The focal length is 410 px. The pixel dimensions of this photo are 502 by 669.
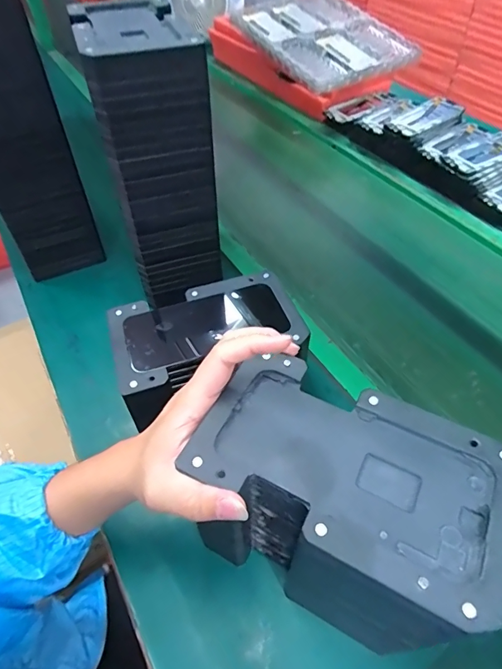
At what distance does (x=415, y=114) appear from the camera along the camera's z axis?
848 millimetres

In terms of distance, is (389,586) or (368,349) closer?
(389,586)

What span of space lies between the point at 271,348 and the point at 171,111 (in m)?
0.284

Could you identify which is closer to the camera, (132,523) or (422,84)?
(132,523)

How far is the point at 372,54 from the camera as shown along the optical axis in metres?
0.976

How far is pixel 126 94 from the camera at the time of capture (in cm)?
37.9

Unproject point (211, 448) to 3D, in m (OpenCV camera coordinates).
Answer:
(-0.025, 0.073, 0.262)

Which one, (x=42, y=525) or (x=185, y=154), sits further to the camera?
(x=185, y=154)

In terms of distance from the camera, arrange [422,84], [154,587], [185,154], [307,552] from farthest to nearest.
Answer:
[422,84] > [185,154] > [154,587] > [307,552]

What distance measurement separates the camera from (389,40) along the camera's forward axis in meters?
1.035

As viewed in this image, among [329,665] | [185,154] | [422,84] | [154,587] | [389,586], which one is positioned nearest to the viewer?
[389,586]

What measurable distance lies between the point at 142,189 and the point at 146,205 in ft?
0.060

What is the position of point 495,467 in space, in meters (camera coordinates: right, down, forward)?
(0.147, 0.080, 0.251)

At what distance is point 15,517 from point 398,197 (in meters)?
0.847

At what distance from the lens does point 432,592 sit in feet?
0.688

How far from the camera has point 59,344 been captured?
58.5 cm

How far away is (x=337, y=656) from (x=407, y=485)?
20.3 centimetres

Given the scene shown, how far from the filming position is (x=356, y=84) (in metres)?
0.931

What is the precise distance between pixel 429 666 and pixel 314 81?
985mm

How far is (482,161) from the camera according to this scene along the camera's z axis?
75.3 centimetres

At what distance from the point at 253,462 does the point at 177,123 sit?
344 millimetres

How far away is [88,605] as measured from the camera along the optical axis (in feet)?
1.682

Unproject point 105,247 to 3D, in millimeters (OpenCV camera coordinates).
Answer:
(-234, -139, 658)
